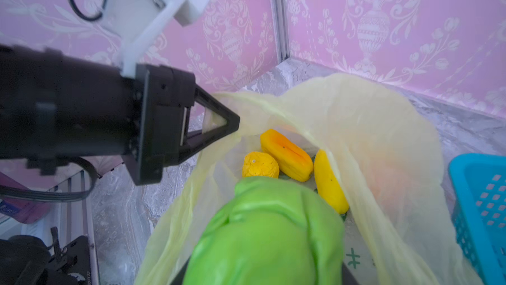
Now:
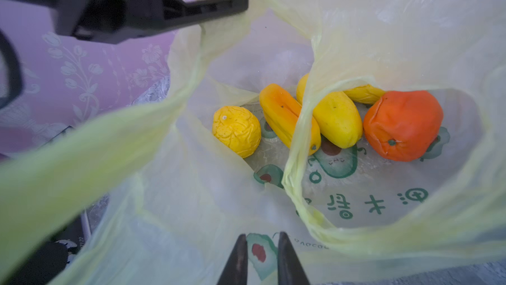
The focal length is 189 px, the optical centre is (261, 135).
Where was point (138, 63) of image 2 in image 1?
hidden
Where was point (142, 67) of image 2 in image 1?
hidden
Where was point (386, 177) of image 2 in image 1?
[346, 233]
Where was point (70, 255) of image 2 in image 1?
out of view
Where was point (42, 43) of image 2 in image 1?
hidden
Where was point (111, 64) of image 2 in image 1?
hidden
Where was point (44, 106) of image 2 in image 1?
hidden
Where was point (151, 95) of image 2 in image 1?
hidden
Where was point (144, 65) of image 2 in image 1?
hidden
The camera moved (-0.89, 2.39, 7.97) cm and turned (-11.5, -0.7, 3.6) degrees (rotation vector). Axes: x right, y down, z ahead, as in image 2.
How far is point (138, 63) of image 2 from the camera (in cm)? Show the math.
Same point in image 1: hidden, so can't triangulate
Estimated depth ~ 47.2 cm
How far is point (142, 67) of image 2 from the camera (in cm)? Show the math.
Same point in image 1: hidden, so can't triangulate
Estimated depth ~ 48.2 cm
